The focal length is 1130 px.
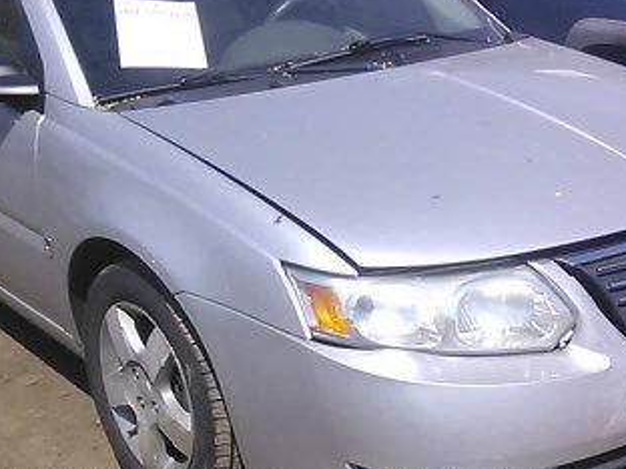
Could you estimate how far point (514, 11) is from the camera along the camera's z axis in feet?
16.9

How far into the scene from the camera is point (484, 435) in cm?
242

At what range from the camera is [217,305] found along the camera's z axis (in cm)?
263

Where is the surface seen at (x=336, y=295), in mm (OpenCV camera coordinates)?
(50, 132, 2446)

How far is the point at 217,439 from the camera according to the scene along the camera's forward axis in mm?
2778

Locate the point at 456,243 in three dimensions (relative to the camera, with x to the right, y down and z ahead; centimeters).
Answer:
(31, 2, 247)

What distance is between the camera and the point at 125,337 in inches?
120

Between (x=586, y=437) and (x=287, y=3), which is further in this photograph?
(x=287, y=3)

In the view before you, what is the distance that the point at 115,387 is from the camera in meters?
3.18

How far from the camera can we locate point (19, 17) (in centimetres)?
344

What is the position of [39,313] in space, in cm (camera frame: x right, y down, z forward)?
(-85, 25, 355)

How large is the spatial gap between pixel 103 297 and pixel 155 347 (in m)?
0.24

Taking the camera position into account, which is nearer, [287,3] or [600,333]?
[600,333]

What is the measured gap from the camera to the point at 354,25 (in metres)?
3.70

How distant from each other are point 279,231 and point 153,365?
66cm

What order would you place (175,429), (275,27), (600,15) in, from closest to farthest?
(175,429) → (275,27) → (600,15)

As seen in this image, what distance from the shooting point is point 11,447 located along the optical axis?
11.6 feet

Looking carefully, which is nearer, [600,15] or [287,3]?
[287,3]

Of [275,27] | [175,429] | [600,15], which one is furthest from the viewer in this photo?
[600,15]

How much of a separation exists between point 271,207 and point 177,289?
33cm

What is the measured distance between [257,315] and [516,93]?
116cm

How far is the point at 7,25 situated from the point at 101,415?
48.7 inches

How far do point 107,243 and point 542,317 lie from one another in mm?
1201
